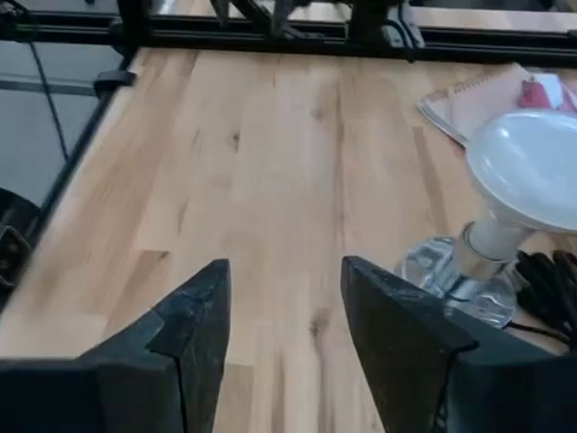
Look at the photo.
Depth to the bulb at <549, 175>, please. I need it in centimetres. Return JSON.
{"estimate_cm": 23.4}
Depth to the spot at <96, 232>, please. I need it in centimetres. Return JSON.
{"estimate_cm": 39.0}
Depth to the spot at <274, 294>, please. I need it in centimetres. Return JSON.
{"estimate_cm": 36.2}
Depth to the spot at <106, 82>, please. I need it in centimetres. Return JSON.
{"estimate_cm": 54.9}
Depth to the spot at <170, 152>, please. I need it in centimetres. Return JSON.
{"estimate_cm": 47.0}
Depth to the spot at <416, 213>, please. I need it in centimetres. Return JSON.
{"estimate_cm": 43.4}
